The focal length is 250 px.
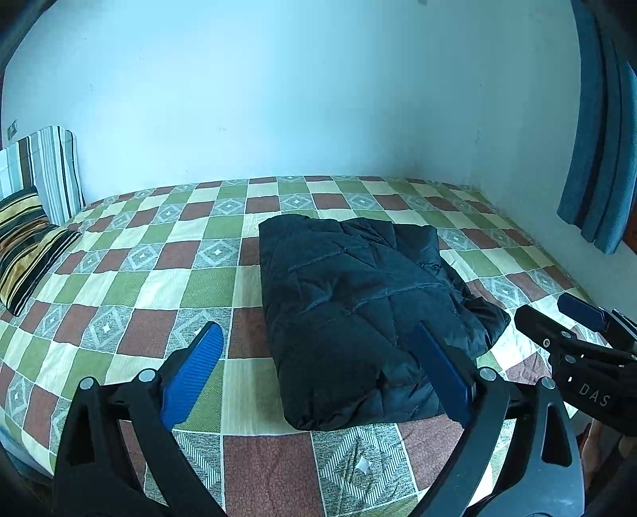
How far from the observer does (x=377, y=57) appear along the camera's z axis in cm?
62.8

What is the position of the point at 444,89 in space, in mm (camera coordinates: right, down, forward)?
(481, -646, 683)

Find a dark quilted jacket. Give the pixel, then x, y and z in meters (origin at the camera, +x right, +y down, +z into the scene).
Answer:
[358, 310], at (0.040, 0.054, 0.247)

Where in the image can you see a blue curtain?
(600,159)

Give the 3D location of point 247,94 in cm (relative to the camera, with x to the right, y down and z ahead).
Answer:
(-24.6, -56.6, 68.5)

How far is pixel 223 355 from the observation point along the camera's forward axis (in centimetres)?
29.6

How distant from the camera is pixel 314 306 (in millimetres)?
258

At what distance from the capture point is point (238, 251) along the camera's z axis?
0.498 metres

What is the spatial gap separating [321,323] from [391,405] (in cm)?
10.5

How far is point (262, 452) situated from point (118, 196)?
46.47 inches

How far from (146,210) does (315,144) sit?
0.644 meters

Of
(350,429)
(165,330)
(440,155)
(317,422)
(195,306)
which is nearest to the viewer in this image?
(317,422)

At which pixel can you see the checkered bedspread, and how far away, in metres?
(159, 286), 0.397 metres

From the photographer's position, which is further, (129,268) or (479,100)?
(479,100)

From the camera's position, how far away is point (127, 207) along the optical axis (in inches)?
28.31

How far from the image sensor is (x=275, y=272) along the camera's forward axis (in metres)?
0.317

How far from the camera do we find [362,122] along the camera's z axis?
77.1 cm

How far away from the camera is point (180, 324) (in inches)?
13.14

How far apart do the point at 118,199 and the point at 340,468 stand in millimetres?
1216

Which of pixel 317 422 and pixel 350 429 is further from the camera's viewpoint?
pixel 350 429
